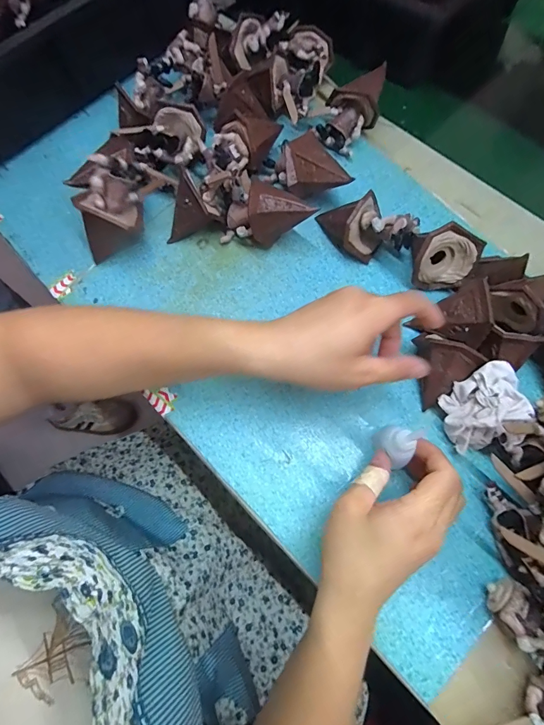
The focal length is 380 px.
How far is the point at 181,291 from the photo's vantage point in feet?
1.288

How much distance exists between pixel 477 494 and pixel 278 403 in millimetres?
188

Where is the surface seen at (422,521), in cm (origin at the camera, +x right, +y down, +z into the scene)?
(9.8, 10.4, 24.5)

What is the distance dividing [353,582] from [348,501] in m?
0.051

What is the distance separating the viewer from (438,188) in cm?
45.8

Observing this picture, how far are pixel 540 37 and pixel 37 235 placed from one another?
870 mm

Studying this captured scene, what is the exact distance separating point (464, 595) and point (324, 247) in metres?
0.345

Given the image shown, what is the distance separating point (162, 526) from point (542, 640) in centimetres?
36.2

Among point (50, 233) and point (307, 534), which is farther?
point (50, 233)

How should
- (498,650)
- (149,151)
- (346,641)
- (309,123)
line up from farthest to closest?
1. (309,123)
2. (149,151)
3. (498,650)
4. (346,641)

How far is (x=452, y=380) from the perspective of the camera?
329 millimetres

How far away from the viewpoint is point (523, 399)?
30.0 cm

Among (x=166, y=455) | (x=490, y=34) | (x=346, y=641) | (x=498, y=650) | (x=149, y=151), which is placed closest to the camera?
(x=346, y=641)

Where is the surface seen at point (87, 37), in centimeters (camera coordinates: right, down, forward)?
(-21.2, -37.4, 43.2)

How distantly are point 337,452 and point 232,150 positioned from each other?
33.6 cm

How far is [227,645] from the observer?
386 mm

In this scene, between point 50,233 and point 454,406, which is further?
point 50,233

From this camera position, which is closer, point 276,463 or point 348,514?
point 348,514

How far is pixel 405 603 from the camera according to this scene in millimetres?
296

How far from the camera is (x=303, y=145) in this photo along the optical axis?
0.390 metres

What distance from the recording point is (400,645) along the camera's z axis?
0.941 feet

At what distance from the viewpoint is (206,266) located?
0.403 meters

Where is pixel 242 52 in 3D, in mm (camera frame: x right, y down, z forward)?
(-38, -398, 482)
